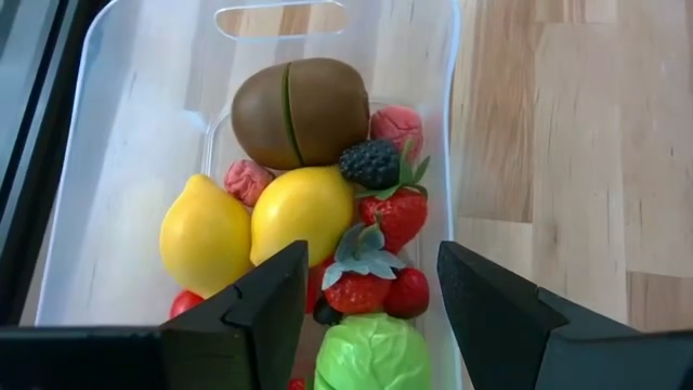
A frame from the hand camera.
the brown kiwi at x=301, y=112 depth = 14.5 centimetres
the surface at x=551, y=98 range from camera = 18.8 centimetres
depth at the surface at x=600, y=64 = 18.9 centimetres
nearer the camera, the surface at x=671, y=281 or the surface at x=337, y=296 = The surface at x=337, y=296
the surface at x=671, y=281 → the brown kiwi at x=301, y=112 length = 18.9 centimetres
